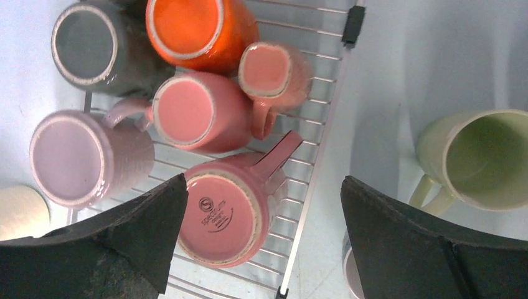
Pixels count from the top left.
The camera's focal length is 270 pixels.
- Based on the photo, which is farther from the gripper's fingertips: the cream mug at pixel 472,147 or the speckled pink mug at pixel 90,147?
= cream mug
- Looking at the picture, would you say the pink cup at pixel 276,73 is left or right of the speckled pink mug at pixel 90,147?
= right
- Direction in the image for moving the cream mug at pixel 472,147 to the pink cup? Answer up or down.
= up
